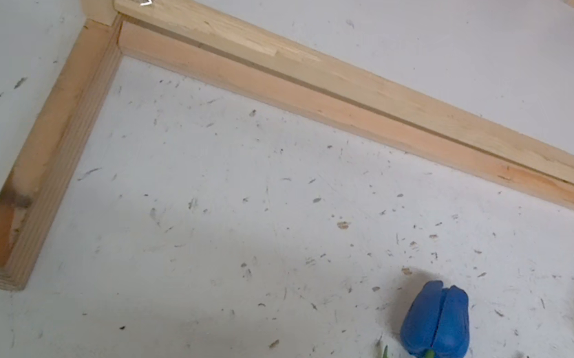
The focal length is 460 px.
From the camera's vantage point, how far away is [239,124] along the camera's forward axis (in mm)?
293

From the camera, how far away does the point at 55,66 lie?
0.288 meters

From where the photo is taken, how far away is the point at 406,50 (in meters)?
0.364

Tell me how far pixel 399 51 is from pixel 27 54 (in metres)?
0.227

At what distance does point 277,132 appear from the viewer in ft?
0.970

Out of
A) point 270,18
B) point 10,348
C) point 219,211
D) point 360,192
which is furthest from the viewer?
point 270,18

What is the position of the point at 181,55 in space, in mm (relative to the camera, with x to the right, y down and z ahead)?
(-52, -59, 285)

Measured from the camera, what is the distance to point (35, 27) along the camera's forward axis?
11.73 inches

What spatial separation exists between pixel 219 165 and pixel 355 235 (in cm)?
8.3

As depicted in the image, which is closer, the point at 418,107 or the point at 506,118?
the point at 418,107

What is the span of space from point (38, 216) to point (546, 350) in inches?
10.83

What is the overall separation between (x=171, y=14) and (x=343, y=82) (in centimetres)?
9.0

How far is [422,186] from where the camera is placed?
0.976ft

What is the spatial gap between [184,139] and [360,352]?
144 millimetres

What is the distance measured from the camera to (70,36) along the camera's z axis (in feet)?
0.983

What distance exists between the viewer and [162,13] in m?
0.271

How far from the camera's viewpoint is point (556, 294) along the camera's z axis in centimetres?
27.3

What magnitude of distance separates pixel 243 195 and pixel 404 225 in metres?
0.096

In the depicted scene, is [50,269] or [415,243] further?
[415,243]

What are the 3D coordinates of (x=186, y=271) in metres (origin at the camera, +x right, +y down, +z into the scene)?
(-0.047, 0.044, 0.239)

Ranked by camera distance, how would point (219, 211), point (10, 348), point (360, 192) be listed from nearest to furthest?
point (10, 348)
point (219, 211)
point (360, 192)

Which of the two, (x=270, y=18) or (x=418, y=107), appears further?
(x=270, y=18)

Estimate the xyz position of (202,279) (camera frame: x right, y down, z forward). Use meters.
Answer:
(-0.039, 0.047, 0.238)
